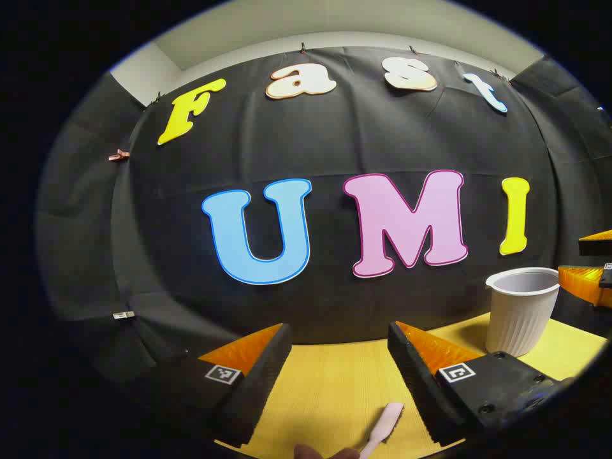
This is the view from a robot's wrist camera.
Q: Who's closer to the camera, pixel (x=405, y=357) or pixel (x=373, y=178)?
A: pixel (x=405, y=357)
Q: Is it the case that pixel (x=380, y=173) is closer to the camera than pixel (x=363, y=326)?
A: yes
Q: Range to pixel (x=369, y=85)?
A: 43 cm
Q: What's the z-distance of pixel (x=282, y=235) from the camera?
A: 51 cm
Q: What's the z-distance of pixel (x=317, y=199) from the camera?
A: 49 cm
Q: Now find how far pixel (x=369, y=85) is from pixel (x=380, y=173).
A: 32 cm
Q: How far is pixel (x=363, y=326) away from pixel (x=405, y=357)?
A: 53 cm
